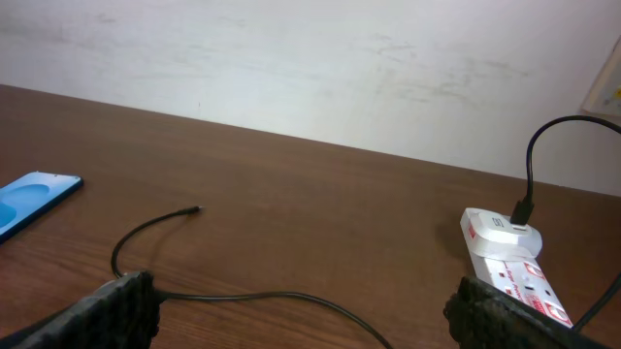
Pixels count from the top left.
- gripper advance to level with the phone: 26.1 cm
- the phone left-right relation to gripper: Left
